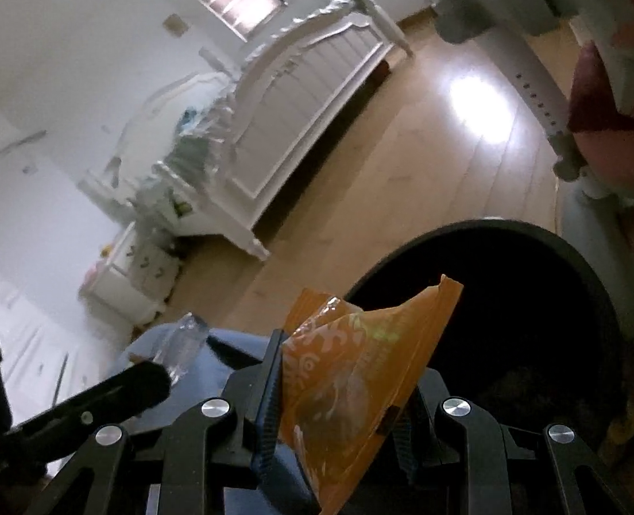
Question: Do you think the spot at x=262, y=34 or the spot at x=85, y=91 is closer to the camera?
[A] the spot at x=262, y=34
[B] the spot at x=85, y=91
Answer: [B]

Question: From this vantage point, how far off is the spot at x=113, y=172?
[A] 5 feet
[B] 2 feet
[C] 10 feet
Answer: [C]

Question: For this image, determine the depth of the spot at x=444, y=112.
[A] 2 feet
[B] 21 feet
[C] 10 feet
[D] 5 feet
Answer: [D]

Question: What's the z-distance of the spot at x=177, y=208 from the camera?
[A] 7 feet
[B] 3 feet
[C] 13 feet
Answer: [A]

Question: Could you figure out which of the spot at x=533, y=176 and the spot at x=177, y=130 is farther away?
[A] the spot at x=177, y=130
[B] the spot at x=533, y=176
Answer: [A]

